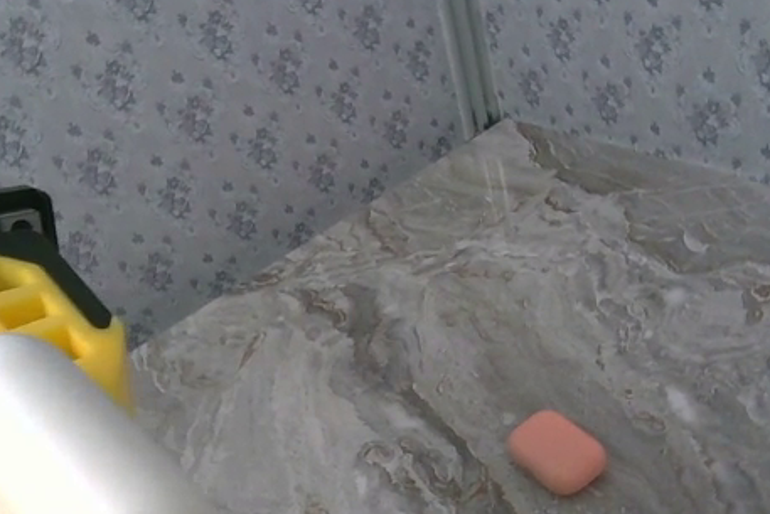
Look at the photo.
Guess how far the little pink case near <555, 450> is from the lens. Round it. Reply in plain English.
42cm, roughly.

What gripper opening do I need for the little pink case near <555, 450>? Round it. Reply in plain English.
My estimate is 6cm.

